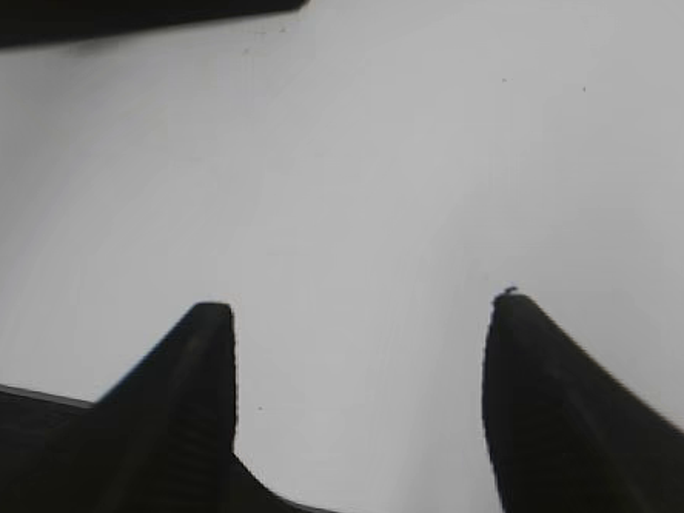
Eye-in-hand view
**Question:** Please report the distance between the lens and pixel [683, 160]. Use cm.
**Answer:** Approximately 36.7 cm.

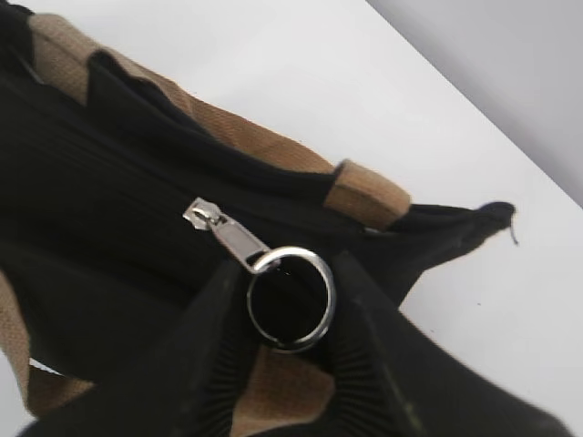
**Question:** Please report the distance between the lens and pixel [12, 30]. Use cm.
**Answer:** Approximately 17.6 cm.

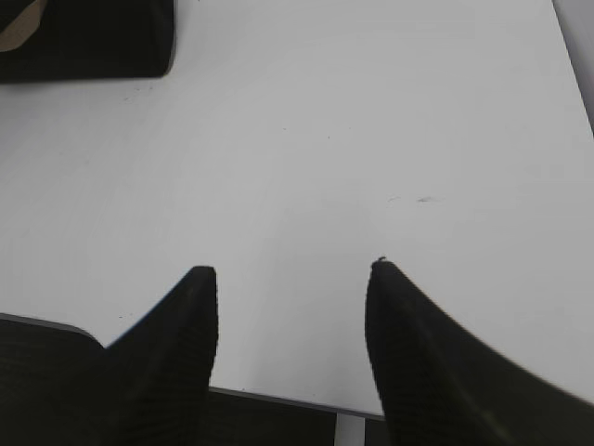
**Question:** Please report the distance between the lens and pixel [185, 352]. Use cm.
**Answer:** Approximately 8.6 cm.

